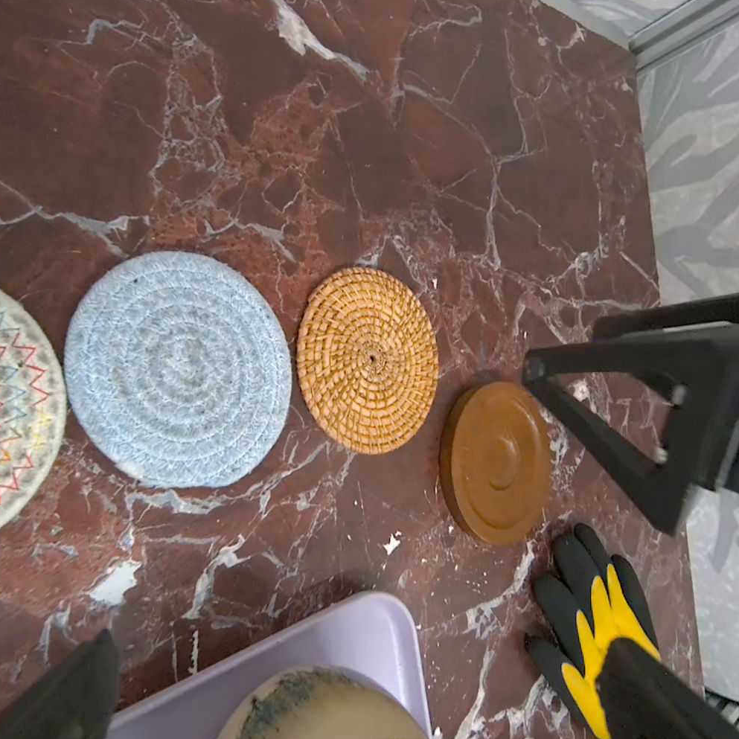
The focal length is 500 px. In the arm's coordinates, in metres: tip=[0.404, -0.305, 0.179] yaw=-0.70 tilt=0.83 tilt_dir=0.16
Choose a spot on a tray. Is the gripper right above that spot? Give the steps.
Tray: at (361, 636)
Spot straight below the gripper: (136, 544)
Offset right in the picture ≈ 0.125 m
Offset up in the picture ≈ -0.060 m
Picture right, in the arm's axes = (cos(yaw), sin(yaw)) = (cos(-0.70), sin(-0.70)) = (0.765, -0.644)
Picture up, in the arm's axes = (-sin(yaw), cos(yaw)) = (0.644, 0.765)
Move = offset right × picture right + offset up × picture up = 0.125 × (0.765, -0.644) + (-0.060) × (0.644, 0.765) = (0.057, -0.126) m
New position = tip + move = (0.404, -0.305) + (0.057, -0.126) = (0.461, -0.431) m
Length of the move = √(0.057² + (-0.126)²) = 0.138 m
Lined up (within 0.02 m)? 0.138 ≥ 0.02, so no
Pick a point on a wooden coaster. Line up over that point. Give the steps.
Wooden coaster: at (366, 351)
Spot straight below the gripper: (136, 544)
Offset right in the picture ≈ 0.125 m
Offset up in the picture ≈ 0.095 m
Picture right, in the arm's axes = (cos(yaw), sin(yaw)) = (cos(-0.70), sin(-0.70)) = (0.765, -0.644)
Picture up, in the arm's axes = (-sin(yaw), cos(yaw)) = (0.644, 0.765)
Move = offset right × picture right + offset up × picture up = 0.125 × (0.765, -0.644) + 0.095 × (0.644, 0.765) = (0.157, -0.008) m
New position = tip + move = (0.404, -0.305) + (0.157, -0.008) = (0.561, -0.313) m
Length of the move = √(0.157² + (-0.008)²) = 0.157 m
Lined up before moving (within 0.02 m)? 0.157 ≥ 0.02, so no
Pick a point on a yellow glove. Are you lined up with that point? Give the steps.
Yellow glove: at (594, 602)
Spot straight below the gripper: (136, 544)
Offset right in the picture ≈ 0.331 m
Offset up in the picture ≈ -0.070 m
Picture right, in the arm's axes = (cos(yaw), sin(yaw)) = (cos(-0.70), sin(-0.70)) = (0.765, -0.644)
Picture up, in the arm's axes = (-sin(yaw), cos(yaw)) = (0.644, 0.765)
Move = offset right × picture right + offset up × picture up = 0.331 × (0.765, -0.644) + (-0.070) × (0.644, 0.765) = (0.208, -0.267) m
New position = tip + move = (0.404, -0.305) + (0.208, -0.267) = (0.612, -0.572) m
Length of the move = √(0.208² + (-0.267)²) = 0.338 m
Lined up (within 0.02 m)? 0.338 ≥ 0.02, so no
